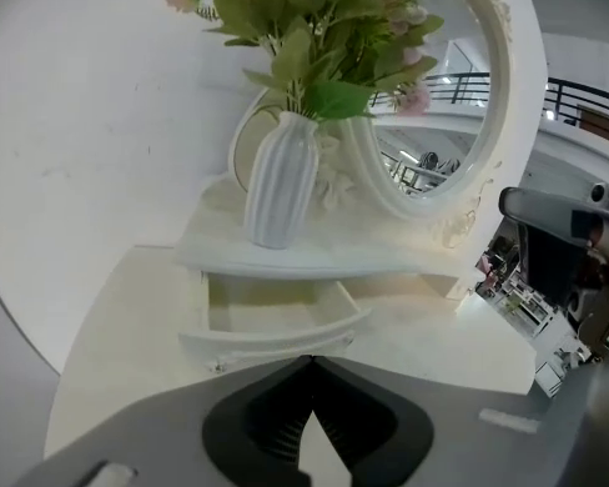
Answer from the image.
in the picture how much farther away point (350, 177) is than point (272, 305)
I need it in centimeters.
5.8 cm
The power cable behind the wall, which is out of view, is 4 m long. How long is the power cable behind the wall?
4 m
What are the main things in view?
Vase, flowers, mirror, dressing table, drawer, gripper
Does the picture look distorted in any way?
Yes, it has wide-angle, fisheye-like distortion
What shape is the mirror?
Oval
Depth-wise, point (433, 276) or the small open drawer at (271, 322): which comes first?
the small open drawer at (271, 322)
